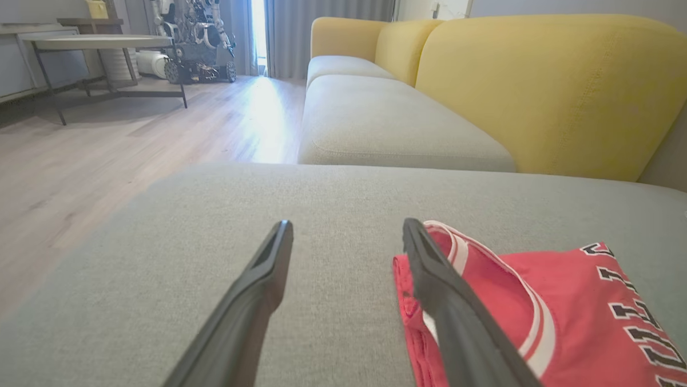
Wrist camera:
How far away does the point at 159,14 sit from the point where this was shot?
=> roughly 289.4 centimetres
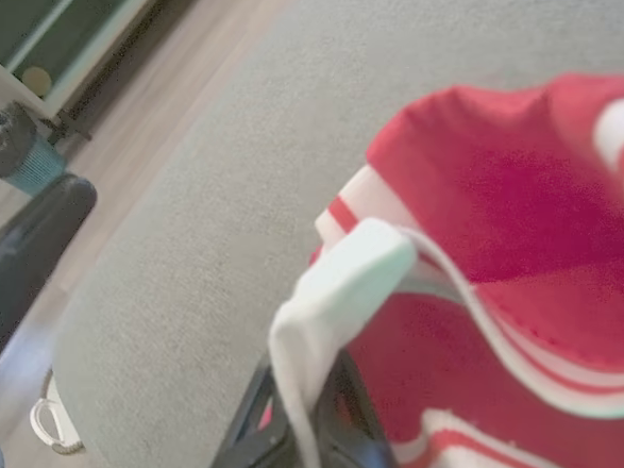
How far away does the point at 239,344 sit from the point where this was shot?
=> roughly 27.5 centimetres
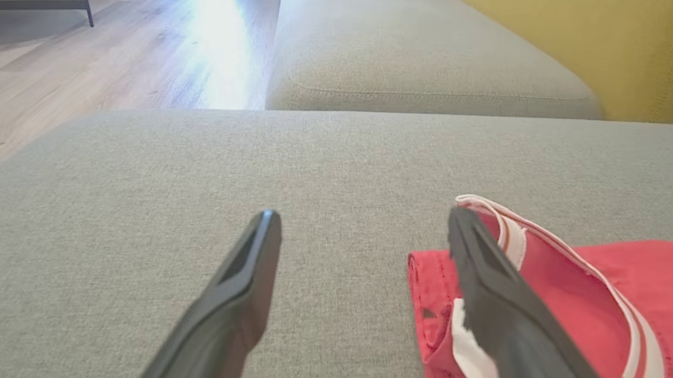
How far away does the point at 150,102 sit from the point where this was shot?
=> roughly 137.6 centimetres
